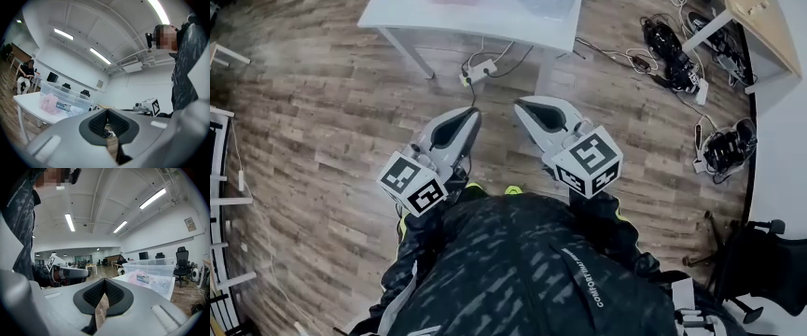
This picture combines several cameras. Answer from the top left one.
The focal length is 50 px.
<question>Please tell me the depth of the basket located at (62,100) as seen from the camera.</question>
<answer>About 37.4 centimetres.</answer>
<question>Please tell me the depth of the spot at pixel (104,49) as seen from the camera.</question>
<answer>About 234.8 centimetres.</answer>
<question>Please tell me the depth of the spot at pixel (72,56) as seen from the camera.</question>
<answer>About 260.8 centimetres.</answer>
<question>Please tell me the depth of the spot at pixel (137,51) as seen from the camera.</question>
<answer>About 171.8 centimetres.</answer>
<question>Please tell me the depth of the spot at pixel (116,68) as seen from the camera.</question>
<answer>About 305.8 centimetres.</answer>
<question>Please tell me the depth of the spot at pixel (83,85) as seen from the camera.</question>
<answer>About 307.1 centimetres.</answer>
